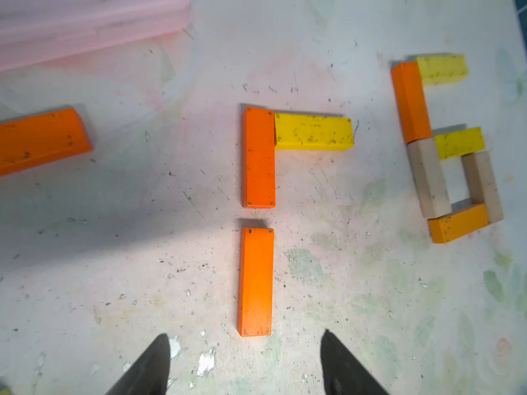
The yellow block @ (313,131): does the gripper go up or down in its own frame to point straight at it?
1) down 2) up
2)
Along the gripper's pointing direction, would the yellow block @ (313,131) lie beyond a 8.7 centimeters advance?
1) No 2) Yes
2)
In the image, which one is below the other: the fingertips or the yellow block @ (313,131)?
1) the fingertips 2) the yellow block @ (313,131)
1)
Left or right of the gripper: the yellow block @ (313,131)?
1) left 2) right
2)
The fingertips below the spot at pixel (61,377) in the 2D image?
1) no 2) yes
1)
